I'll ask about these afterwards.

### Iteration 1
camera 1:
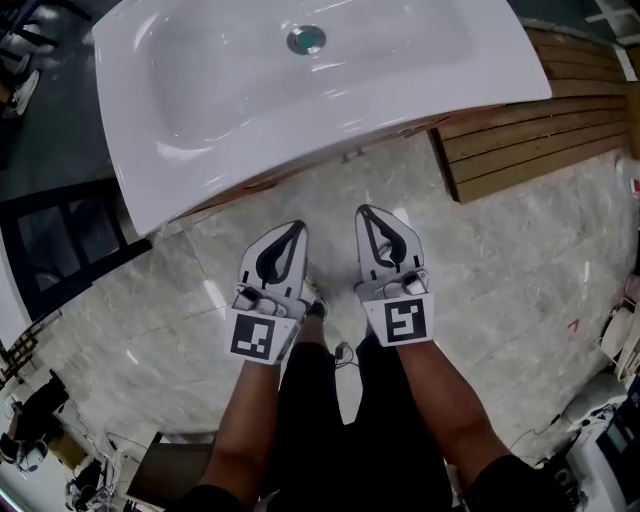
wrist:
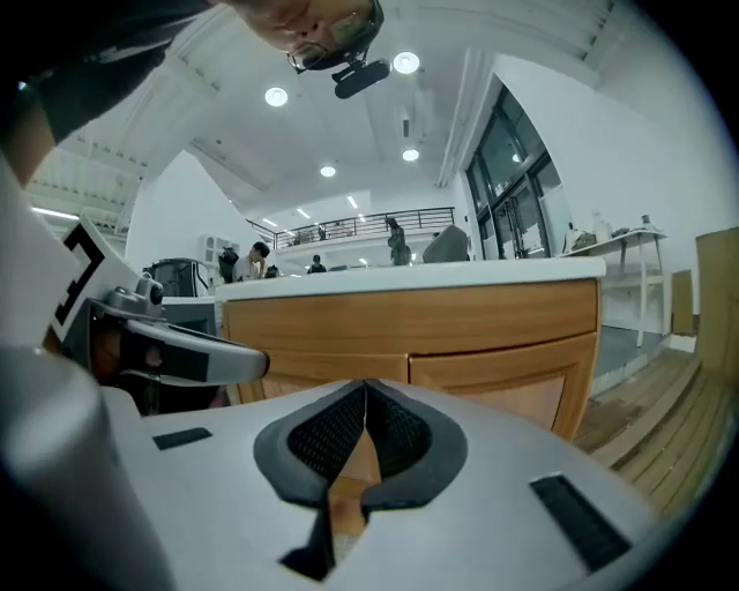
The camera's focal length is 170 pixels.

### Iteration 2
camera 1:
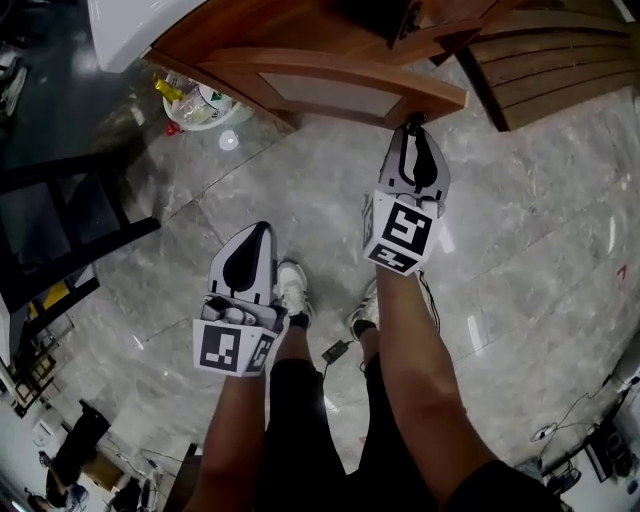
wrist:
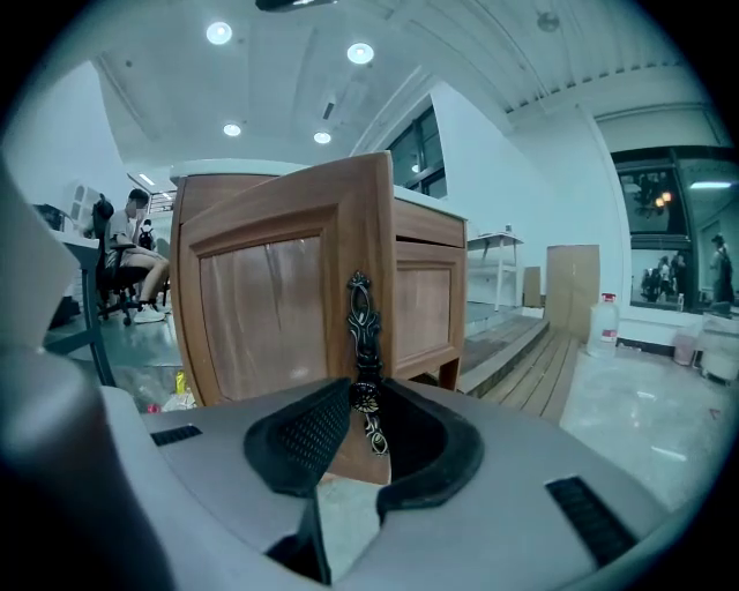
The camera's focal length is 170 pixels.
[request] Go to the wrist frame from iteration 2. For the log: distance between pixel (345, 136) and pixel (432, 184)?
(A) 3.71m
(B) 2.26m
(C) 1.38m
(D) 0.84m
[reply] (A) 3.71m
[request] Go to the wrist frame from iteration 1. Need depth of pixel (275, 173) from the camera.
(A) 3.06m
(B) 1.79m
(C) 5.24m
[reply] (C) 5.24m
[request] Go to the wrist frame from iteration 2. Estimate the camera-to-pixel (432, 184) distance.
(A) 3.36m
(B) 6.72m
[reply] (A) 3.36m
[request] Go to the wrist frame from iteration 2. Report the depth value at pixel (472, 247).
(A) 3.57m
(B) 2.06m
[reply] (B) 2.06m
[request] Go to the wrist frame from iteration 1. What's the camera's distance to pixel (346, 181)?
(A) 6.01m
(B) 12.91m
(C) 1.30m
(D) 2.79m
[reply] (A) 6.01m
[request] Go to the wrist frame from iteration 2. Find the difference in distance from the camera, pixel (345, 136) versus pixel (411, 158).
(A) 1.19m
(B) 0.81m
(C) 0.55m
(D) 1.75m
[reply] (B) 0.81m
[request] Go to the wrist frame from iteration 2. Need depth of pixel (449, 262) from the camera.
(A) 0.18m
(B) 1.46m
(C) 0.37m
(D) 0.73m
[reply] (C) 0.37m
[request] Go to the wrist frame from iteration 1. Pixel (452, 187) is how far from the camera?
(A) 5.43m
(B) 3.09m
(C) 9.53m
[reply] (A) 5.43m
